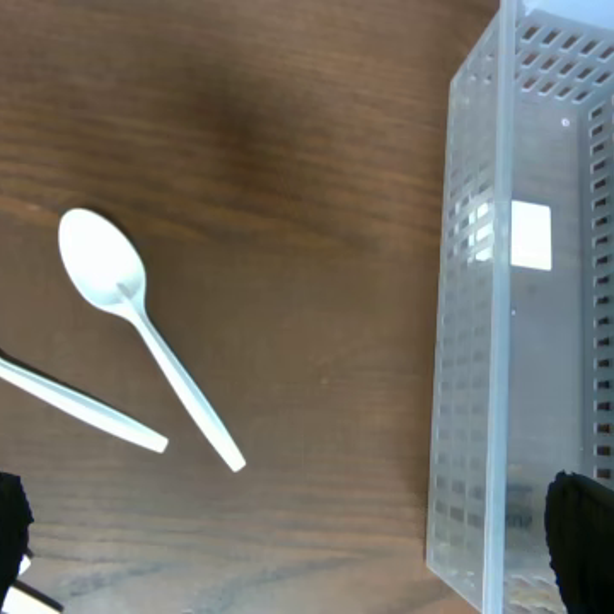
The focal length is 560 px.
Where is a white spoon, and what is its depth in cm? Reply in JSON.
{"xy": [99, 256], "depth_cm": 31.0}
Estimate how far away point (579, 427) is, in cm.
35.4
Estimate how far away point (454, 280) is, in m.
0.329
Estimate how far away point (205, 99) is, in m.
0.346
